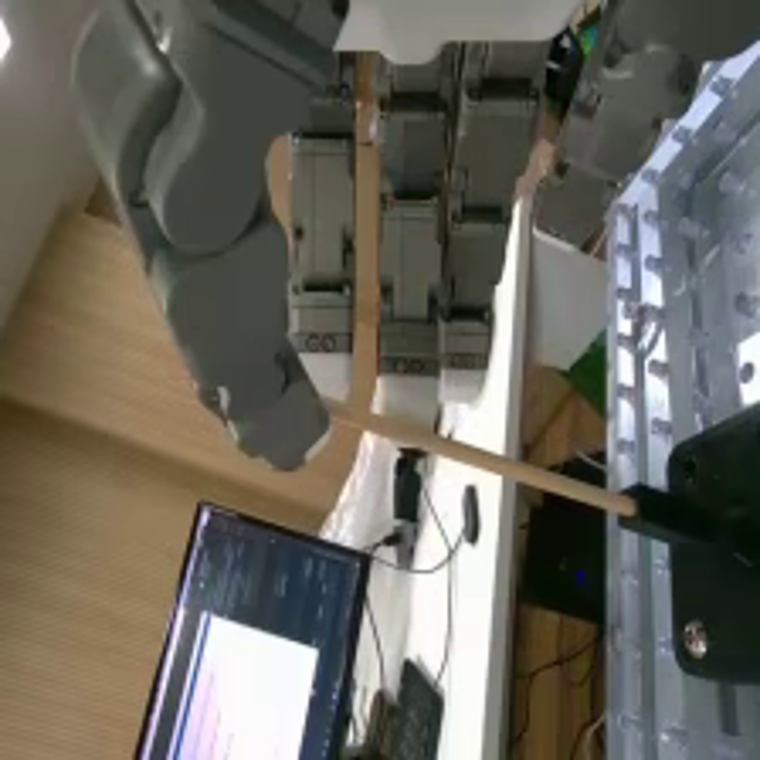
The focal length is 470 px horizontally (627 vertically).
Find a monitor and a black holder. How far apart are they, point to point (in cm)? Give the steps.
Monitor: at (256, 629), depth ≈ 80.3 cm
Black holder: at (687, 517), depth ≈ 15.8 cm
Difference in the image plane ≈ 43.9 cm
Depth difference = 80.3 − 15.8 = 64.5 cm
Straight-line distance = √(difference in the image plane² + depth difference²) = √(43.9² + 64.5²) = 78.0 cm
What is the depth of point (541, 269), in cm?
66.7
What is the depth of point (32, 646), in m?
2.197
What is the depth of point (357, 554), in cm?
83.2
